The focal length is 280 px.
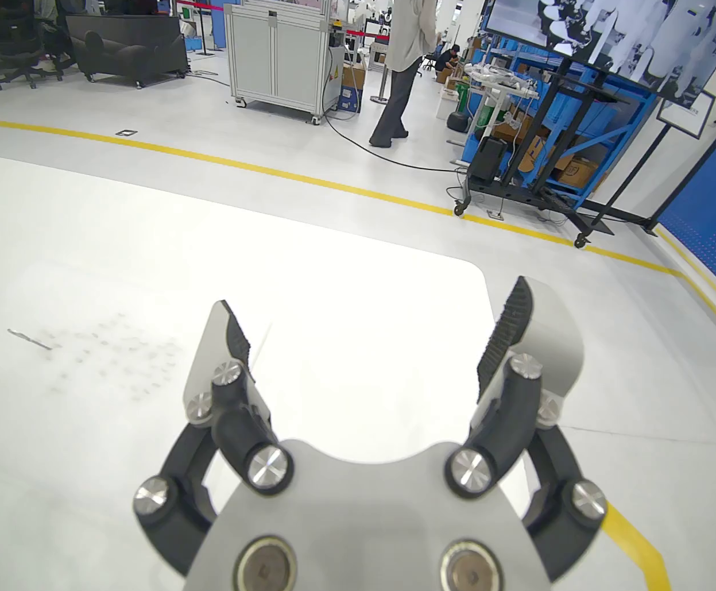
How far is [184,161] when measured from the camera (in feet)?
6.014

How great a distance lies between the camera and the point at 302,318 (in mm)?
322

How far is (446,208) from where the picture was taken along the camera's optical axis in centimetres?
197.8

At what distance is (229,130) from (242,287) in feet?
8.770

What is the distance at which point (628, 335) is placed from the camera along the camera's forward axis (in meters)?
1.356

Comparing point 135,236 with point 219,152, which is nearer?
point 135,236

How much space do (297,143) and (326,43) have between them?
97.0 centimetres

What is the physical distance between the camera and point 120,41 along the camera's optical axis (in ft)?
8.206

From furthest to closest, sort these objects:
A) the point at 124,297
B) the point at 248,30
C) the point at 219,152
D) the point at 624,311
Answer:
the point at 248,30
the point at 219,152
the point at 624,311
the point at 124,297

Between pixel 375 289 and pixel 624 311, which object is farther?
pixel 624 311

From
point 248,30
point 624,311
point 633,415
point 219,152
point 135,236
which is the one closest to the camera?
point 135,236

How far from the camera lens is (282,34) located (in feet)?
7.337

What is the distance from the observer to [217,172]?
1812mm

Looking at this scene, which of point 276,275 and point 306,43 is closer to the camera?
point 276,275

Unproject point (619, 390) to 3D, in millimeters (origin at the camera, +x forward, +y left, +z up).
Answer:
(1121, -1131, -414)

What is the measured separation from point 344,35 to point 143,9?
7.541ft

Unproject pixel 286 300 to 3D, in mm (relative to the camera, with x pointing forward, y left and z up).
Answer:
(334, 84, -4)

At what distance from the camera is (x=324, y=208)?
1.717 meters

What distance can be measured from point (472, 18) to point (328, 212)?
6.312m

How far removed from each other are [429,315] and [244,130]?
276.0 cm

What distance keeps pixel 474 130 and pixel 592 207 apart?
1.376 meters

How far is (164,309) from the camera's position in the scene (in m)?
0.299

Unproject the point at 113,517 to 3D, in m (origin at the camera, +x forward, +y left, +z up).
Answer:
(0.183, 0.177, -0.161)
